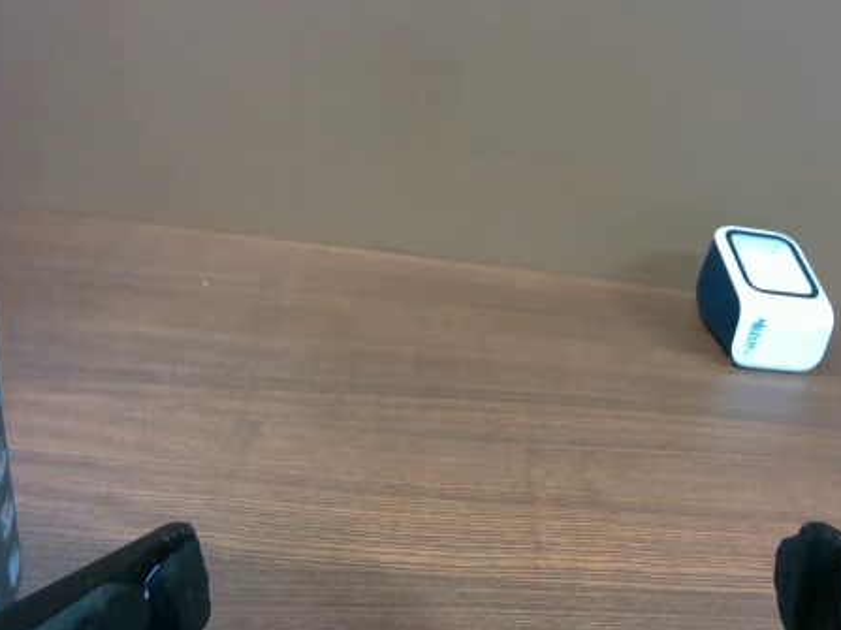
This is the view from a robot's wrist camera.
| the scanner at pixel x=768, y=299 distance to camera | 51 cm |
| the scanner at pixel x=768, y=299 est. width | 12 cm |
